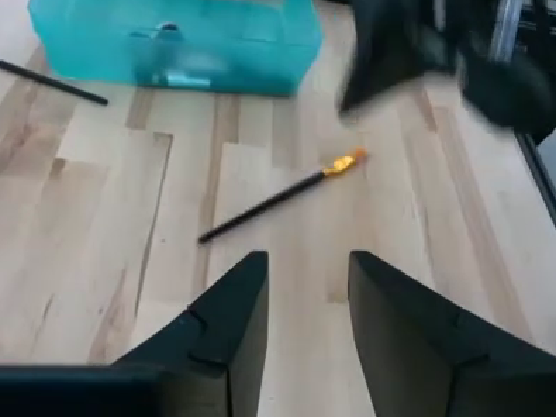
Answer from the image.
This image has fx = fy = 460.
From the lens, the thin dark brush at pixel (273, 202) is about 378mm away.
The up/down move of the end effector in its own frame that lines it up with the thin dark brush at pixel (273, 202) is 84mm down.
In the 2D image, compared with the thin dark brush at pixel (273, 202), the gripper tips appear lower.
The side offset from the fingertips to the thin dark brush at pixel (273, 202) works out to 8mm to the left.
